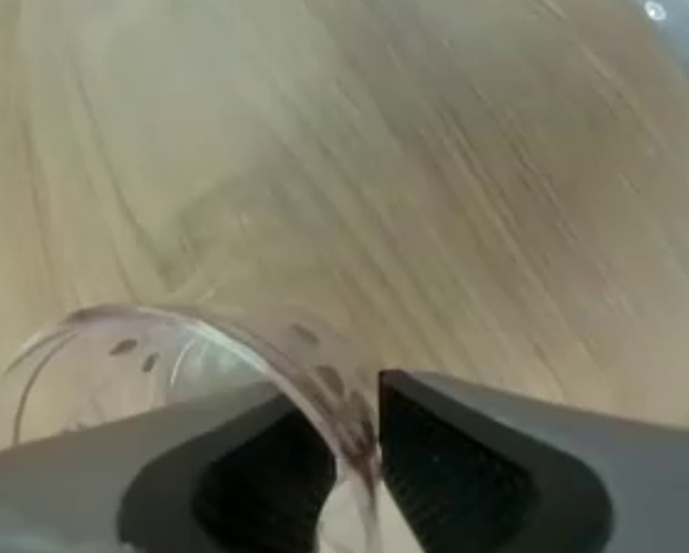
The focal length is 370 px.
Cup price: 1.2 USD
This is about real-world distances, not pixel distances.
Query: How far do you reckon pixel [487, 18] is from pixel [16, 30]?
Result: ~28.0 cm
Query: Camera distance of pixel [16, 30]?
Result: Its depth is about 15.6 cm.
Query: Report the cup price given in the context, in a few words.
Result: 1.2 USD
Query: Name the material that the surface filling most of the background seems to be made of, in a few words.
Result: Wood or wood-look laminate
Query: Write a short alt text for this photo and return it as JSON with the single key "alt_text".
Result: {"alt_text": "A robot gripper with black finger pads at the rim of a clear cup above a light wood-grain surface."}
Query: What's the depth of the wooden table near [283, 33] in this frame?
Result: Estimated at 14.4 cm.
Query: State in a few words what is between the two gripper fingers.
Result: The rim of a clear cup
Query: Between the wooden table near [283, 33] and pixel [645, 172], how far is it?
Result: Around 17.4 cm, point to point.
